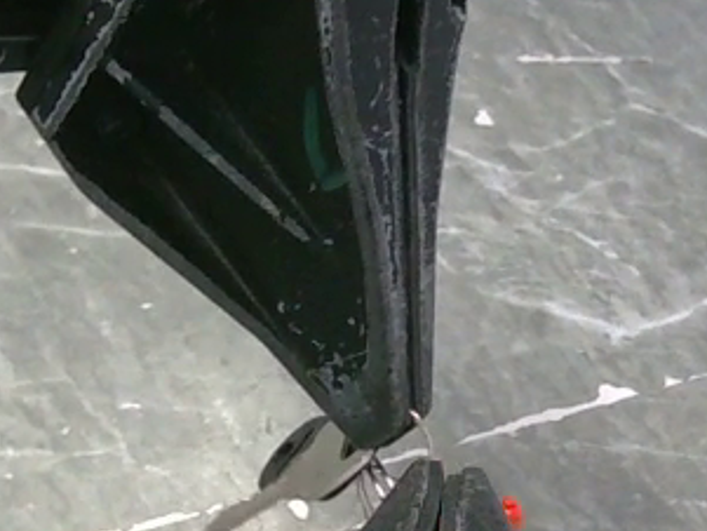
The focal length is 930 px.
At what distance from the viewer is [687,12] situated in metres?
0.65

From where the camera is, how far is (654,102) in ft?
1.89

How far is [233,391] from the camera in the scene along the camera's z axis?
377mm

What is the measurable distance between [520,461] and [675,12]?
40.2 cm

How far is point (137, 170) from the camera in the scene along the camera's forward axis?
0.581 ft

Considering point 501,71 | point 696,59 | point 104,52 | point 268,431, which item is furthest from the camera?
point 696,59

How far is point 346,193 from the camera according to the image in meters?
0.16

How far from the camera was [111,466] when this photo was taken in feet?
1.13

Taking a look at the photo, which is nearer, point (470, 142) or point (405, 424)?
point (405, 424)

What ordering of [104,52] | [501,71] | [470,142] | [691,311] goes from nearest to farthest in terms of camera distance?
[104,52] < [691,311] < [470,142] < [501,71]

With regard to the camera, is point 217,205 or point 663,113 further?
point 663,113

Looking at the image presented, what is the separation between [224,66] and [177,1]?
0.042ft

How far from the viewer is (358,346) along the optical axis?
6.52 inches

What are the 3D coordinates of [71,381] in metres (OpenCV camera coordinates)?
(-0.105, 0.045, 0.362)

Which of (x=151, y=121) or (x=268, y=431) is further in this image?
(x=268, y=431)

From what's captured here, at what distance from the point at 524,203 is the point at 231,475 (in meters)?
0.22

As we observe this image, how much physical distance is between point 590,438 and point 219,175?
11.19 inches

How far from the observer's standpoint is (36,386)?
35.8 cm

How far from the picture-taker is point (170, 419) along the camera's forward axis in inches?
14.24

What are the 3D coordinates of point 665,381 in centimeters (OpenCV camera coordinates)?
(15.3, 5.6, 43.7)

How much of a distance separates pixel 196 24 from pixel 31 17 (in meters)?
0.03

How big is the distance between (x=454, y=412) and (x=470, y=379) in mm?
20

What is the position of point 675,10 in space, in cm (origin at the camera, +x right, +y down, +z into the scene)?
(22.8, -18.1, 65.1)
